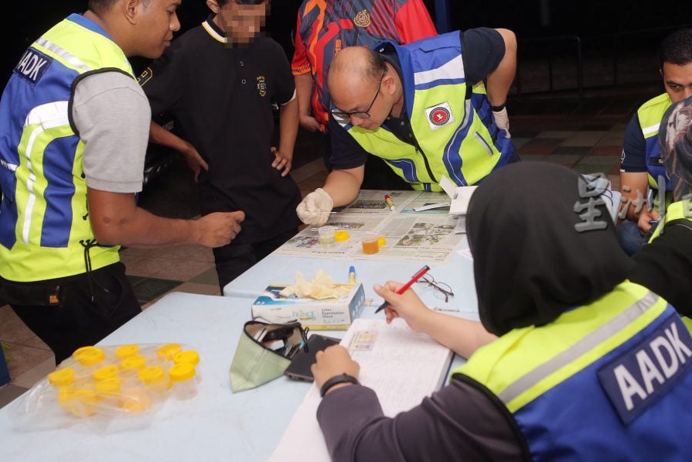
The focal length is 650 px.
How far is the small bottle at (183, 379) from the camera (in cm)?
131.3
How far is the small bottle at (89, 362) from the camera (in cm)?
137.2
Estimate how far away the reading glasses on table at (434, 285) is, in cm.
164.1
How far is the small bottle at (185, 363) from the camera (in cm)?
136.3
